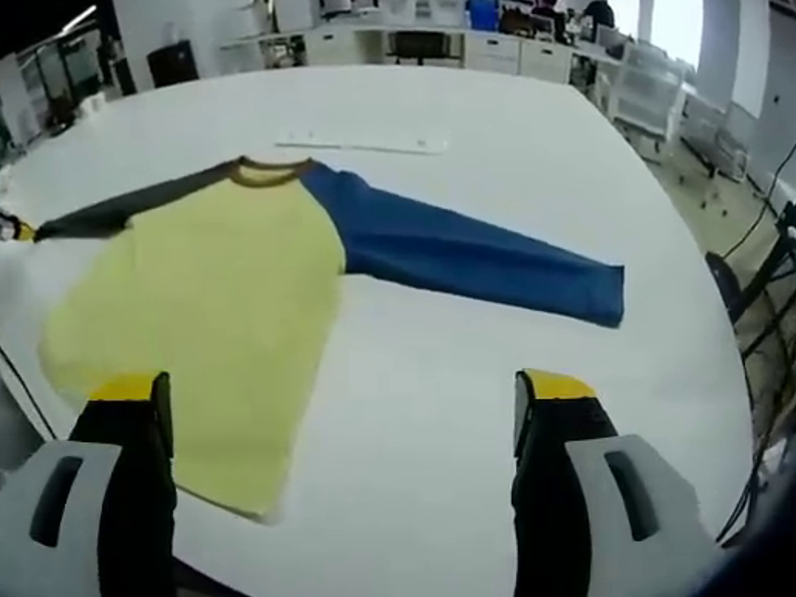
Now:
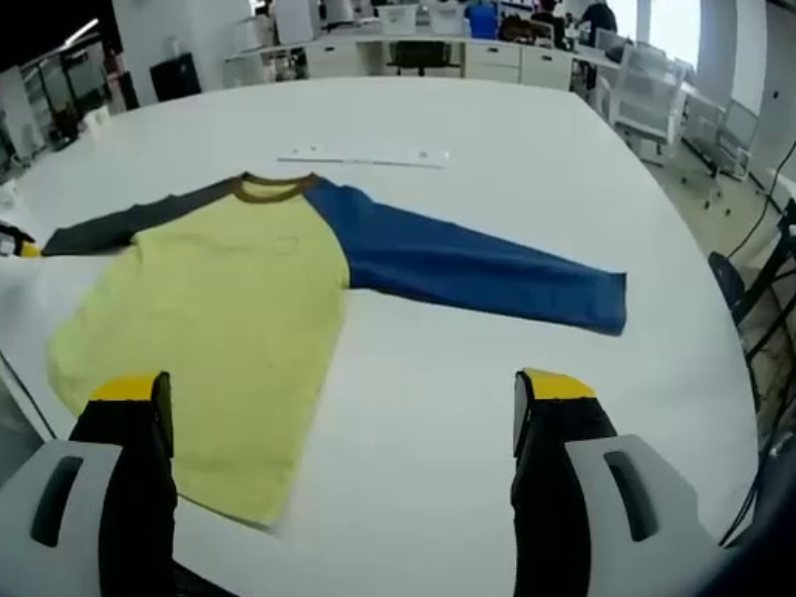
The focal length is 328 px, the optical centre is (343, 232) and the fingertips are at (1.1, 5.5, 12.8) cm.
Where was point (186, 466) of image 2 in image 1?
[180, 456]
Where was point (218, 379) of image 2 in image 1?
[213, 365]
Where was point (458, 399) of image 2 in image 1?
[454, 388]
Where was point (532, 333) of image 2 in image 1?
[529, 323]
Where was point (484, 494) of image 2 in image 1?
[480, 486]
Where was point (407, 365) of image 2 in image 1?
[403, 353]
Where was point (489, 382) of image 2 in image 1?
[485, 372]
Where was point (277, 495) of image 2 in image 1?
[271, 484]
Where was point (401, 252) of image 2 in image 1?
[398, 238]
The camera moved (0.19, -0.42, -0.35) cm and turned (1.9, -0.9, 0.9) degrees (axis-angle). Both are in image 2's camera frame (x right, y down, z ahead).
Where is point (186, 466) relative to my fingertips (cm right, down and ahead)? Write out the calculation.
In image 1: (180, 456)
Lens distortion: too large to triangulate
Depth by eye: about 18.9 cm
Right of the camera: about -12.5 cm
Down from the camera: about 18.6 cm
Offset = (right, down, depth) - fingertips = (-12.5, 18.6, 18.9) - (1.1, 5.5, 12.8) = (-13.6, 13.1, 6.1) cm
Between the fingers? no
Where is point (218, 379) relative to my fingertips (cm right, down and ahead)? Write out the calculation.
In image 1: (213, 365)
Lens distortion: too large to triangulate
Depth by eye: about 25.4 cm
Right of the camera: about -11.0 cm
Down from the camera: about 13.0 cm
Offset = (right, down, depth) - fingertips = (-11.0, 13.0, 25.4) - (1.1, 5.5, 12.8) = (-12.1, 7.5, 12.6) cm
Between the fingers? no
